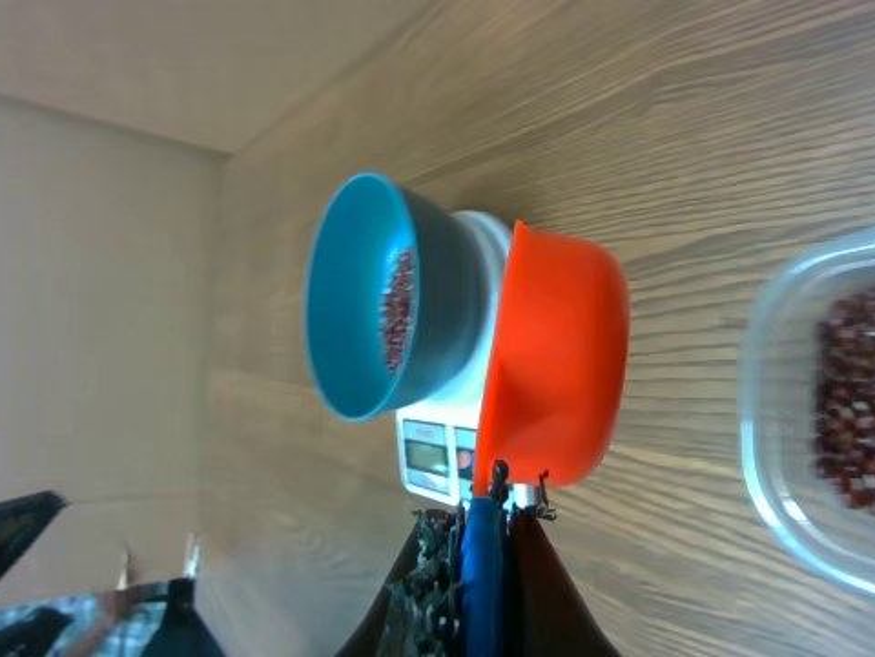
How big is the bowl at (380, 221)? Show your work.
True size ~ 15.8 cm
Opposite edges: (352, 421), (426, 199)
Size in the image = sqrt((426 - 352)**2 + (421 - 199)**2) = 234 px
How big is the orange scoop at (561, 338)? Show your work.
True size ~ 5.4 cm
Opposite edges: (538, 479), (578, 240)
Size in the image = sqrt((578 - 538)**2 + (479 - 240)**2) = 242 px
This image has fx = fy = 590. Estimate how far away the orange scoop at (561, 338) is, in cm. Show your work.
Distance from the camera = focal length * true size / size in the image = 590 * 5.4 / 242 = 13.2 cm
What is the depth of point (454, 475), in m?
0.445
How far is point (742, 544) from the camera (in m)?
0.290
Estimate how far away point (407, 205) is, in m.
0.353
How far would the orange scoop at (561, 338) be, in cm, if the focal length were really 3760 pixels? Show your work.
Distance from the camera = focal length * true size / size in the image = 3760 * 5.4 / 242 = 83.9 cm
